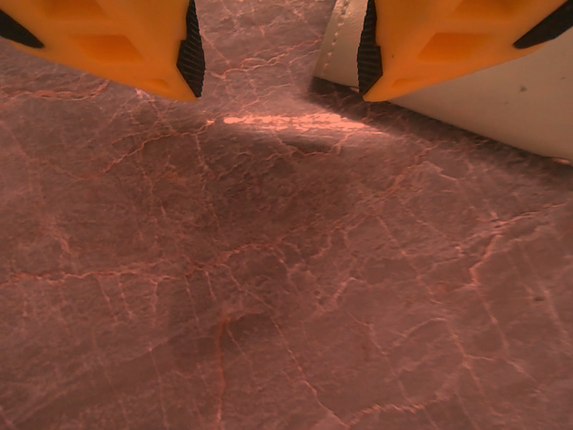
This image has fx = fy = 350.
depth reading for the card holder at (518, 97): 10.7 centimeters.
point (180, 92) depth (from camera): 8.2 centimeters.
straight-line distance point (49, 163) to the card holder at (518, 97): 14.1 centimeters.
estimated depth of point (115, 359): 8.8 centimeters.
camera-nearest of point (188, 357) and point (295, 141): Point (188, 357).
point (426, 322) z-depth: 10.3 centimeters.
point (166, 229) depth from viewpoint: 9.8 centimeters.
